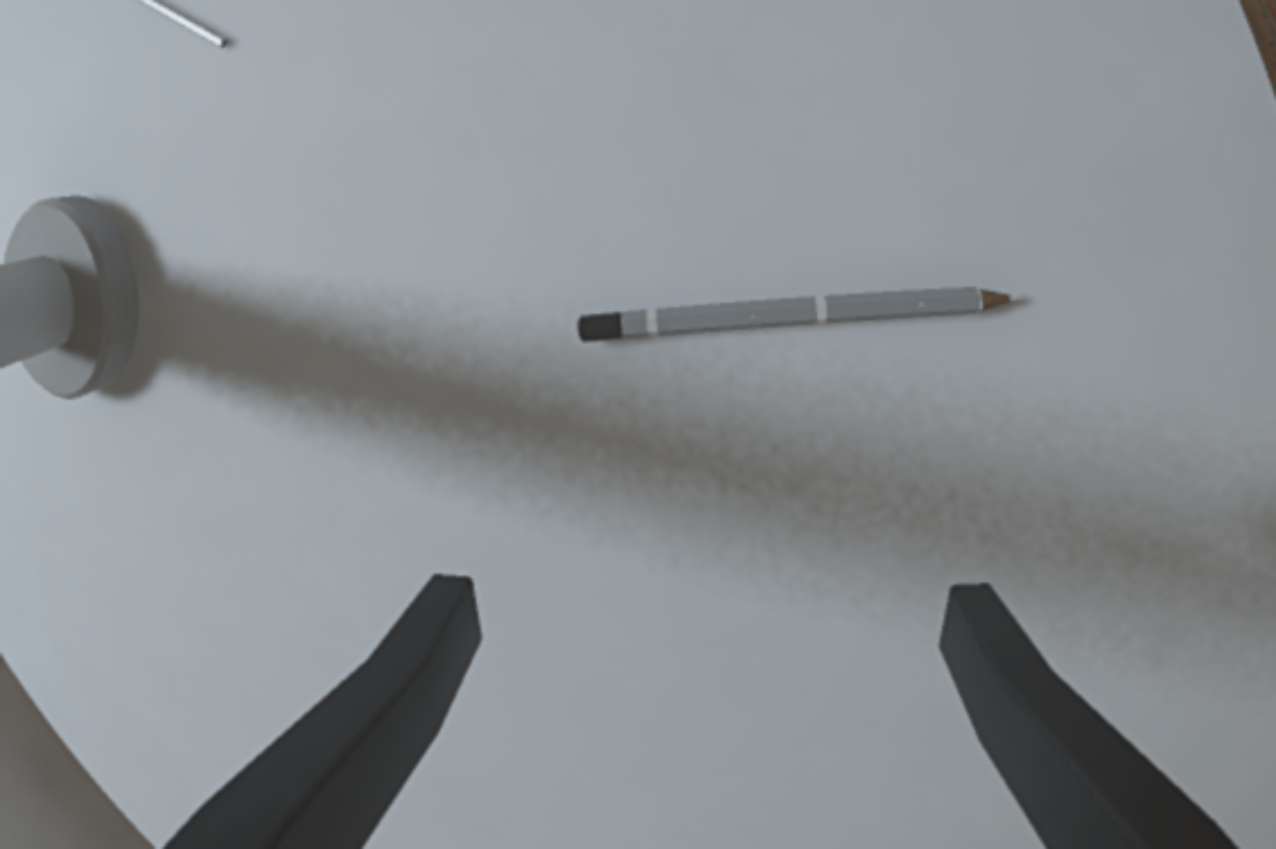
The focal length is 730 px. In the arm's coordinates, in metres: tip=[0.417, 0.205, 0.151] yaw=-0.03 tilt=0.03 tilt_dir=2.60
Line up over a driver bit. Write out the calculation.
Driver bit: at (177, 16)
Where the gripper would land: (724, 406)
Offset right in the image ≈ -0.218 m
Offset up in the image ≈ 0.153 m
Image right, in the arm's axes = (cos(yaw), sin(yaw)) = (cos(-0.03), sin(-0.03)) = (1.000, -0.030)
Image up, in the arm's axes = (-sin(yaw), cos(yaw)) = (0.030, 1.000)
Move = offset right * image right + offset up * image up = -0.218 * (1.000, -0.030) + 0.153 * (0.030, 1.000) = (-0.213, 0.160) m
Target = tip + move = (0.417, 0.205) + (-0.213, 0.160) = (0.204, 0.365) m
Distance to move = sqrt((-0.213)^2 + 0.160^2) = 0.266 m
Lined up before the move (within 0.02 m)? 0.266 >= 0.02, so no
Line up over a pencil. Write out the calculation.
Pencil: at (789, 312)
Where the gripper would land: (724, 406)
Offset right in the image ≈ 0.020 m
Offset up in the image ≈ 0.034 m
Image right, in the arm's axes = (cos(yaw), sin(yaw)) = (cos(-0.03), sin(-0.03)) = (1.000, -0.030)
Image up, in the arm's axes = (-sin(yaw), cos(yaw)) = (0.030, 1.000)
Move = offset right * image right + offset up * image up = 0.020 * (1.000, -0.030) + 0.034 * (0.030, 1.000) = (0.021, 0.033) m
Target = tip + move = (0.417, 0.205) + (0.021, 0.033) = (0.438, 0.238) m
Distance to move = sqrt(0.021^2 + 0.033^2) = 0.039 m
Lined up before the move (within 0.02 m)? 0.039 >= 0.02, so no
